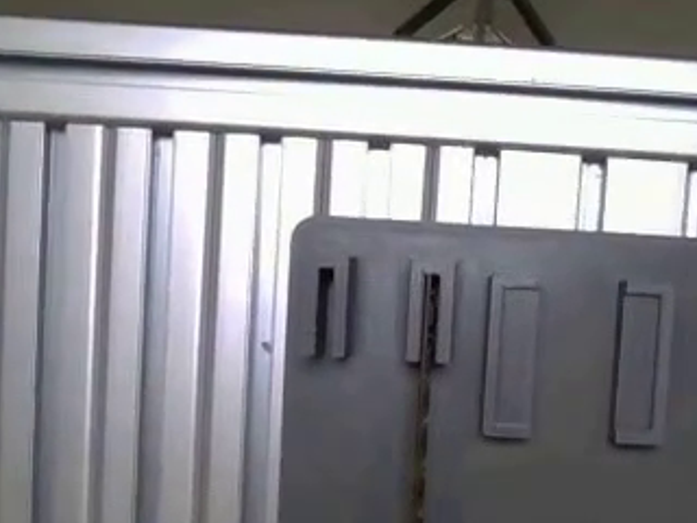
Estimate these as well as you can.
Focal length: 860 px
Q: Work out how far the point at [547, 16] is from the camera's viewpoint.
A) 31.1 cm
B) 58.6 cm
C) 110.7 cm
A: C) 110.7 cm
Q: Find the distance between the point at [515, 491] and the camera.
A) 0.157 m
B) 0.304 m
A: B) 0.304 m
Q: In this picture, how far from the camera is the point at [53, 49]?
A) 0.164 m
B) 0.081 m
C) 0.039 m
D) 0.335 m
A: D) 0.335 m
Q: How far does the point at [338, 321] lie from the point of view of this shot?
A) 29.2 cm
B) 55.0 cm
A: A) 29.2 cm
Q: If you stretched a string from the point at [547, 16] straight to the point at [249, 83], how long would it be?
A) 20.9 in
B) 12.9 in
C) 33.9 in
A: C) 33.9 in
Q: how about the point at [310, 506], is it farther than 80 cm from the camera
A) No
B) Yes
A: A) No
